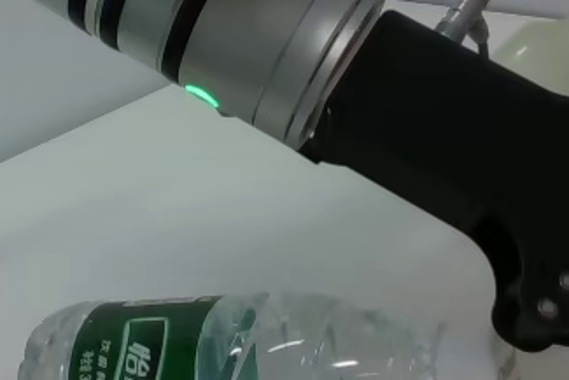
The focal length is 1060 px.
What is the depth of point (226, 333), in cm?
35.9
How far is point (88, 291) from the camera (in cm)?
56.6
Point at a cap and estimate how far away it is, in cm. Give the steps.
Position in the image: (475, 363)
Edges: (436, 379), (519, 379)
Span in the image = 519 - 436 = 83 px
Physical span ≈ 2.5 cm
Distance = focal length * physical span / span in the image = 1060 * 2.5 / 83 = 31.9 cm
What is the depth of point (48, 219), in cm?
68.4
